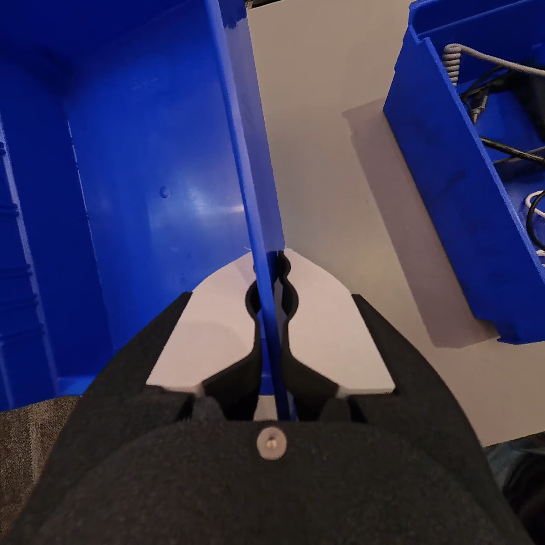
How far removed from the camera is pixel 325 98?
1.022 feet

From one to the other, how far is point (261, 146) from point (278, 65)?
28.3 centimetres

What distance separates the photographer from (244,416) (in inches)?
8.50

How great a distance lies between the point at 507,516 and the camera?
0.144 ft

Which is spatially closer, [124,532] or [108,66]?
[124,532]

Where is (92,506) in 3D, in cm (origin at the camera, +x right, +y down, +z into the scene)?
(-2.9, 3.8, 4.2)

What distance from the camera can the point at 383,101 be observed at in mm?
305

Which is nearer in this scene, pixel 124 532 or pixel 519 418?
pixel 124 532

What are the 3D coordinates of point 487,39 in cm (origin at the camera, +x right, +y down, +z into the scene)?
(21.8, -23.7, 25.0)

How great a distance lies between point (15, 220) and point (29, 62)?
0.127 meters

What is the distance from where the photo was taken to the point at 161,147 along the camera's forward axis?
0.665ft

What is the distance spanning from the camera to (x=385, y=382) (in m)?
0.065

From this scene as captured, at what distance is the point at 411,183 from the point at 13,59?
373 mm

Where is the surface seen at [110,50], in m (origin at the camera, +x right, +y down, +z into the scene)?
(-0.130, -0.179, 0.202)

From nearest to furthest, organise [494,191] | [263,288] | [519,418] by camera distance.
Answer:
[263,288]
[494,191]
[519,418]

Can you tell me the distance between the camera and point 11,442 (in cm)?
101.0

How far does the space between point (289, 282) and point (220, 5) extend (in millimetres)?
104

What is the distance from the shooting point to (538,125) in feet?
0.910

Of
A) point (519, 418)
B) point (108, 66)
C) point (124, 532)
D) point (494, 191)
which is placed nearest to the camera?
point (124, 532)

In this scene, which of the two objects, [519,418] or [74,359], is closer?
[74,359]

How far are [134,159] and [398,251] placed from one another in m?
0.274

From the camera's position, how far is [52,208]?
207 millimetres

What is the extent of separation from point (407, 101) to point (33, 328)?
0.385 meters
